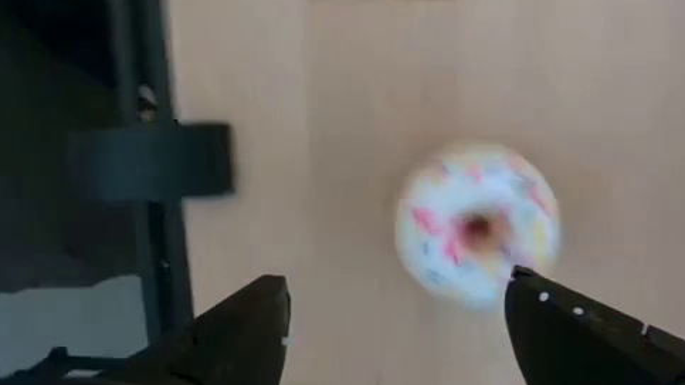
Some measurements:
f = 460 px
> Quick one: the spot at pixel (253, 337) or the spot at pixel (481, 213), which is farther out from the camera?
the spot at pixel (481, 213)
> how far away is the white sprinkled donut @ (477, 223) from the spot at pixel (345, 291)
4.9 centimeters
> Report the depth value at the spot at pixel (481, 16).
13.2 centimeters
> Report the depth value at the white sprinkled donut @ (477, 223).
13.4 centimeters
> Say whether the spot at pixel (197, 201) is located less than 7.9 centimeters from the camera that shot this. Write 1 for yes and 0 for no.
0
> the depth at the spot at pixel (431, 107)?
13.8 centimeters
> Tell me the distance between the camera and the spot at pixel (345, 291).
15.2 centimeters
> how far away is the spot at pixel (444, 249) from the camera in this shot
13.3 centimeters
